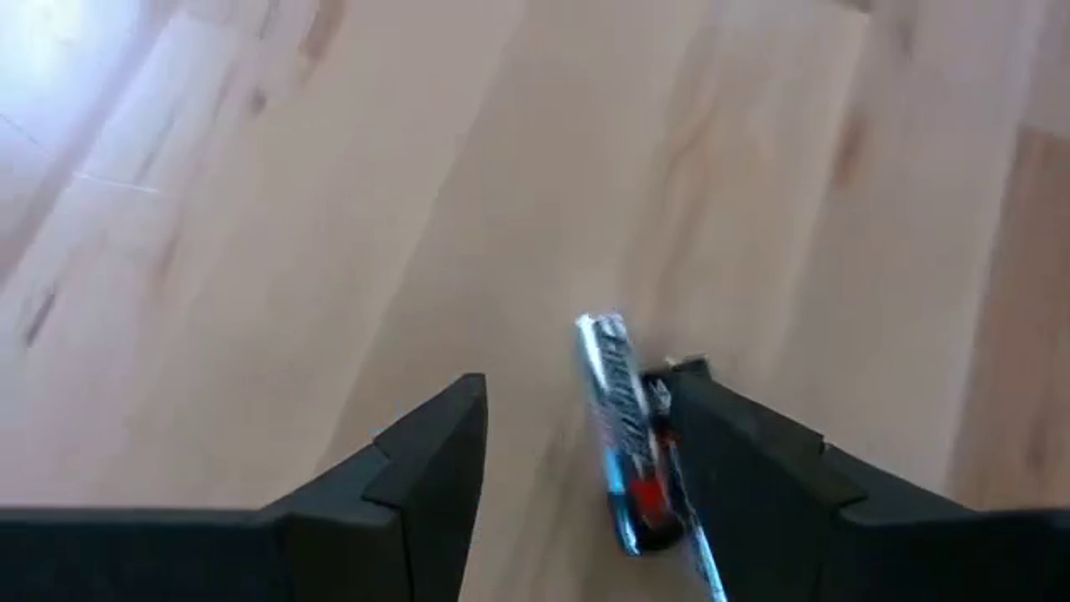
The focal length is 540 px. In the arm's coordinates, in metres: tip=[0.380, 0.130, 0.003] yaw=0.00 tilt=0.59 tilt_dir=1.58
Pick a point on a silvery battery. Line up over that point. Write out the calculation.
Silvery battery: at (622, 417)
Where the gripper would land: (585, 403)
Gap right in the picture ≈ 0.008 m
Gap up in the picture ≈ -0.003 m
Picture right, in the arm's axes = (cos(yaw), sin(yaw)) = (cos(0.00), sin(0.00)) = (1.000, 0.000)
Picture up, in the arm's axes = (-sin(yaw), cos(yaw)) = (0.000, 1.000)
Move = gap right · picture right + gap up · picture up = 0.008 · (1.000, 0.000) + (-0.003) · (0.000, 1.000) = (0.008, -0.003) m
Target = tip + move = (0.380, 0.130) + (0.008, -0.003) = (0.388, 0.127) m
Length of the move = √(0.008² + (-0.003)²) = 0.009 m
Lined up before the move (within 0.02 m)? 0.009 < 0.02, so yes
